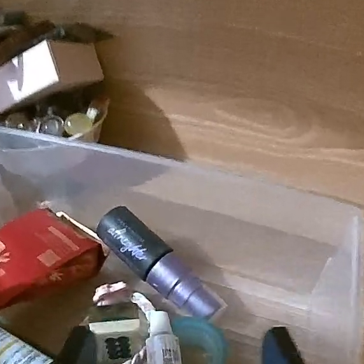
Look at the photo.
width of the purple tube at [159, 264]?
Close to 24 millimetres.
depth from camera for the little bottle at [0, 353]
Its depth is about 163 millimetres.
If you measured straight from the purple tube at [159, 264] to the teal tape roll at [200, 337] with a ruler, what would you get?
Roughly 49 millimetres in a straight line.
